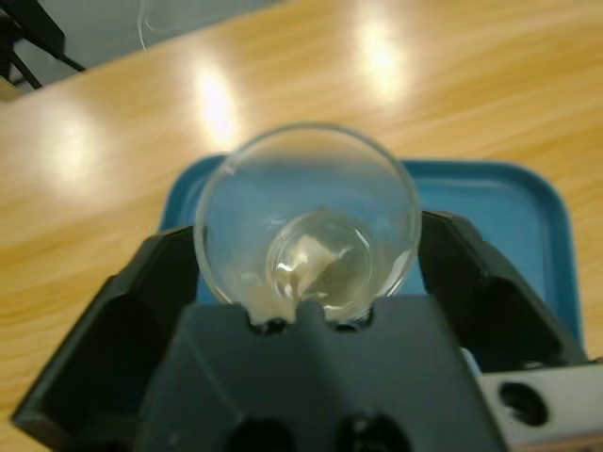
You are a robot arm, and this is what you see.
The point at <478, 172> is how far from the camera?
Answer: 6.6 in
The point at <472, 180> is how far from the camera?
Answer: 6.7 in
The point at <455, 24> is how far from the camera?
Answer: 8.2 in
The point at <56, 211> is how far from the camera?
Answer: 8.4 in
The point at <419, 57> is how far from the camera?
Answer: 8.1 in
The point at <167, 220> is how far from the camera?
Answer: 7.2 in
